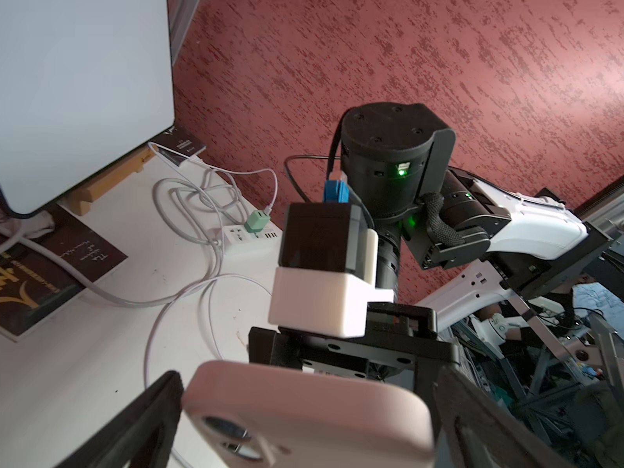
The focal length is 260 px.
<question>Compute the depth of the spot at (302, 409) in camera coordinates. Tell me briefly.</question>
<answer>Around 0.072 meters.</answer>
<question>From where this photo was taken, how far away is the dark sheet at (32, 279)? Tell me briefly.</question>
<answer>That's 0.298 meters.</answer>
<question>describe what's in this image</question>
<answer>A wrist camera view shows a pale pinkish object at the gripper, with another black and white robot arm behind it and a white table with cables and a power strip to the left.</answer>
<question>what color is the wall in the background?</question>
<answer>The wall is a reddish pink.</answer>
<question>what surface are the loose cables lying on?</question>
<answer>a white tabletop</answer>
